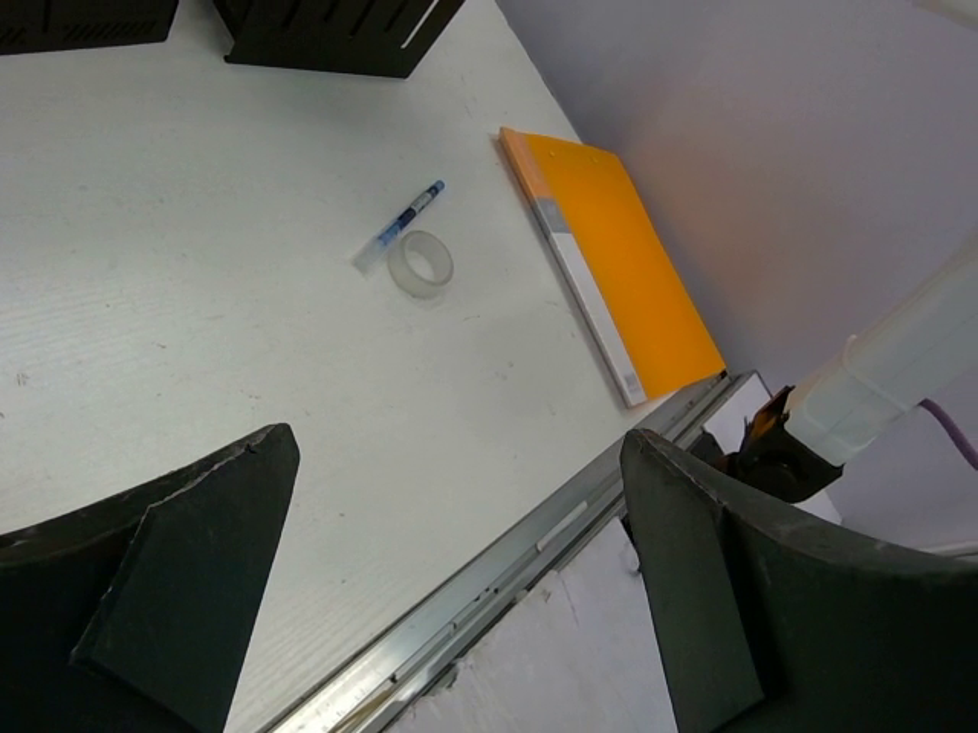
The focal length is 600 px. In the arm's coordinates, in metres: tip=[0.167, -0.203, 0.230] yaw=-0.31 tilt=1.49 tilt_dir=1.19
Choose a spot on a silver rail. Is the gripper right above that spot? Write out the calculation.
Silver rail: pixel (505, 561)
Going straight down, the gripper lands at: (193, 593)
Gap right in the picture ≈ 0.202 m
Gap up in the picture ≈ 0.052 m
Picture right, in the arm's axes = (cos(yaw), sin(yaw)) = (cos(-0.31), sin(-0.31)) = (0.952, -0.305)
Picture up, in the arm's axes = (-sin(yaw), cos(yaw)) = (0.305, 0.952)
Move = gap right × picture right + gap up × picture up = 0.202 × (0.952, -0.305) + 0.052 × (0.305, 0.952) = (0.208, -0.012) m
Target = tip + move = (0.167, -0.203) + (0.208, -0.012) = (0.375, -0.215) m
Distance to move = √(0.208² + (-0.012)²) = 0.208 m
Lined up (within 0.02 m)? 0.208 ≥ 0.02, so no
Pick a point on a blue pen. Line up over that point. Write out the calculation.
Blue pen: pixel (402, 228)
Going straight down, the gripper lands at: (193, 593)
Gap right in the picture ≈ 0.083 m
Gap up in the picture ≈ 0.291 m
Picture right, in the arm's axes = (cos(yaw), sin(yaw)) = (cos(-0.31), sin(-0.31)) = (0.952, -0.305)
Picture up, in the arm's axes = (-sin(yaw), cos(yaw)) = (0.305, 0.952)
Move = gap right × picture right + gap up × picture up = 0.083 × (0.952, -0.305) + 0.291 × (0.305, 0.952) = (0.168, 0.252) m
Target = tip + move = (0.167, -0.203) + (0.168, 0.252) = (0.335, 0.049) m
Distance to move = √(0.168² + 0.252²) = 0.303 m
Lined up to begin with (within 0.02 m)? 0.303 ≥ 0.02, so no
